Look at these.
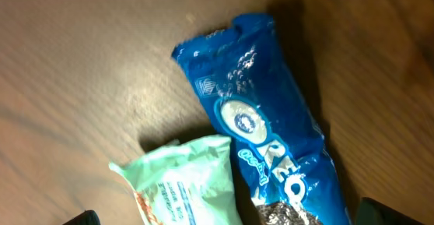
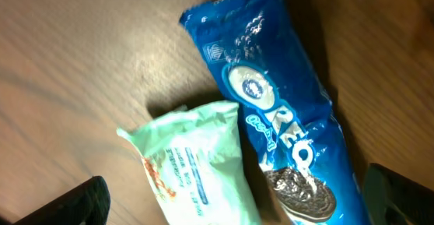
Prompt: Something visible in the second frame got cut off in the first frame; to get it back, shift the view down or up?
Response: down

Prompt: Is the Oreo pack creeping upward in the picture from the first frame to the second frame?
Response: yes

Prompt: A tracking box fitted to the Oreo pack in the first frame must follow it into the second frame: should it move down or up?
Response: up

